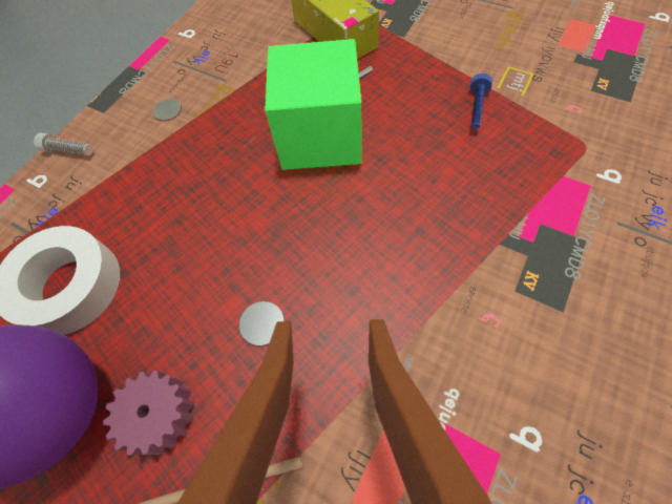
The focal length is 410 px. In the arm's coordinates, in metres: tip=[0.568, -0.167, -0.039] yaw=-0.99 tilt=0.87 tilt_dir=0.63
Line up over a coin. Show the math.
Coin: at (259, 322)
Going straight down, the gripper lands at: (338, 369)
Gap right in the picture ≈ -0.042 m
Gap up in the picture ≈ 0.026 m
Picture right, in the arm's axes = (cos(yaw), sin(yaw)) = (cos(-0.99), sin(-0.99)) = (0.549, -0.836)
Picture up, in the arm's axes = (-sin(yaw), cos(yaw)) = (0.836, 0.549)
Move = gap right · picture right + gap up · picture up = -0.042 · (0.549, -0.836) + 0.026 · (0.836, 0.549) = (-0.001, 0.049) m
Goal = tip + move = (0.568, -0.167) + (-0.001, 0.049) = (0.567, -0.118) m
Length of the move = √((-0.001)² + 0.049²) = 0.049 m
Already lined up (within 0.02 m)? 0.049 ≥ 0.02, so no
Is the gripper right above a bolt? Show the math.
Bolt: at (480, 89)
Going straight down, the gripper lands at: (338, 369)
Gap right in the picture ≈ 0.101 m
Gap up in the picture ≈ 0.179 m
Picture right, in the arm's axes = (cos(yaw), sin(yaw)) = (cos(-0.99), sin(-0.99)) = (0.549, -0.836)
Picture up, in the arm's axes = (-sin(yaw), cos(yaw)) = (0.836, 0.549)
Move = gap right · picture right + gap up · picture up = 0.101 · (0.549, -0.836) + 0.179 · (0.836, 0.549) = (0.205, 0.014) m
Goal = tip + move = (0.568, -0.167) + (0.205, 0.014) = (0.773, -0.153) m
Length of the move = √(0.205² + 0.014²) = 0.205 m
Lined up (within 0.02 m)? 0.205 ≥ 0.02, so no
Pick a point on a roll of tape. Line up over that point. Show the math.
Roll of tape: at (41, 264)
Going straight down, the gripper lands at: (338, 369)
Gap right in the picture ≈ -0.169 m
Gap up in the picture ≈ 0.064 m
Picture right, in the arm's axes = (cos(yaw), sin(yaw)) = (cos(-0.99), sin(-0.99)) = (0.549, -0.836)
Picture up, in the arm's axes = (-sin(yaw), cos(yaw)) = (0.836, 0.549)
Move = gap right · picture right + gap up · picture up = -0.169 · (0.549, -0.836) + 0.064 · (0.836, 0.549) = (-0.039, 0.176) m
Goal = tip + move = (0.568, -0.167) + (-0.039, 0.176) = (0.529, 0.009) m
Length of the move = √((-0.039)² + 0.176²) = 0.180 m
Already lined up (within 0.02 m)? 0.180 ≥ 0.02, so no
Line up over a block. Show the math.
Block: at (314, 104)
Going straight down, the gripper lands at: (338, 369)
Gap right in the picture ≈ -0.007 m
Gap up in the picture ≈ 0.130 m
Picture right, in the arm's axes = (cos(yaw), sin(yaw)) = (cos(-0.99), sin(-0.99)) = (0.549, -0.836)
Picture up, in the arm's axes = (-sin(yaw), cos(yaw)) = (0.836, 0.549)
Move = gap right · picture right + gap up · picture up = -0.007 · (0.549, -0.836) + 0.130 · (0.836, 0.549) = (0.105, 0.077) m
Goal = tip + move = (0.568, -0.167) + (0.105, 0.077) = (0.673, -0.090) m
Length of the move = √(0.105² + 0.077²) = 0.130 m
Already lined up (within 0.02 m)? 0.130 ≥ 0.02, so no
